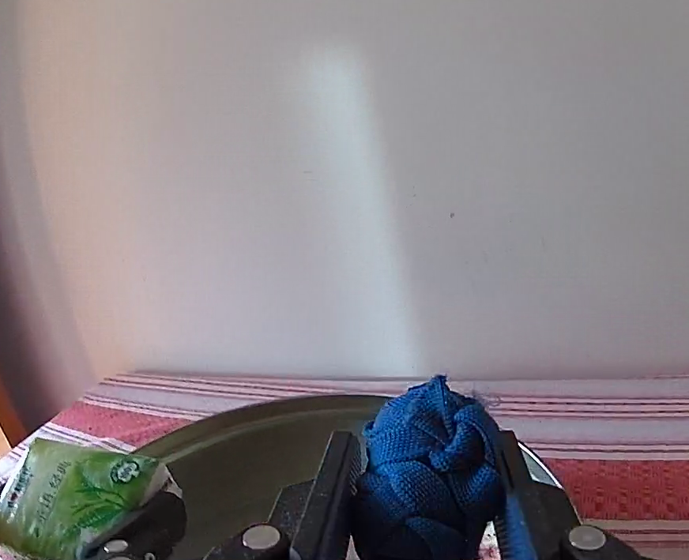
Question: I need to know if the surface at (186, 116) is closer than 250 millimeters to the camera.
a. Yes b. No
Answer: b

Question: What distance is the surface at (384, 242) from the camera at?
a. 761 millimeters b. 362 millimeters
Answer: b

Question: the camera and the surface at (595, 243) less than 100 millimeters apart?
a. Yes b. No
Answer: b

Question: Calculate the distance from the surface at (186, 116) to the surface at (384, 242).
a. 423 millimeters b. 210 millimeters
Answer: b

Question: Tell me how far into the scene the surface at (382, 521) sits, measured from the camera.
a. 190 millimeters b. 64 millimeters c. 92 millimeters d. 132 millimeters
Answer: c

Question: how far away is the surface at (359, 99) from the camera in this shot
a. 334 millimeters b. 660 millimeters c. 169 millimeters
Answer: a

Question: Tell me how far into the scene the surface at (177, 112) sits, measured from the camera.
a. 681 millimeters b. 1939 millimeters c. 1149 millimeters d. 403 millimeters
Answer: d

